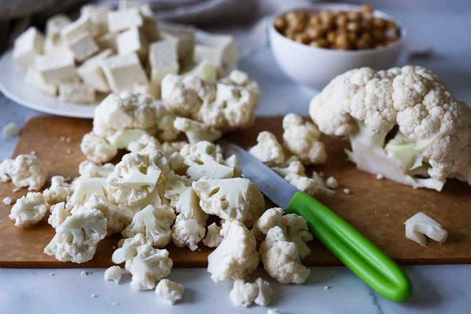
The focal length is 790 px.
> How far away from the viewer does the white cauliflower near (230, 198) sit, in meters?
It's 0.476 meters away.
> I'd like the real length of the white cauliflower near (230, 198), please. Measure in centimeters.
Around 4.5 centimeters long.
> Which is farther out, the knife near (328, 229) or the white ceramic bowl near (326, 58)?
Farther: the white ceramic bowl
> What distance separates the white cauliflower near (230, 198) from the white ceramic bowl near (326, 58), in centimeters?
Roughly 19.1 centimeters in a straight line.
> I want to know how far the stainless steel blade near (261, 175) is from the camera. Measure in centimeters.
I'd estimate 52.7 centimeters.
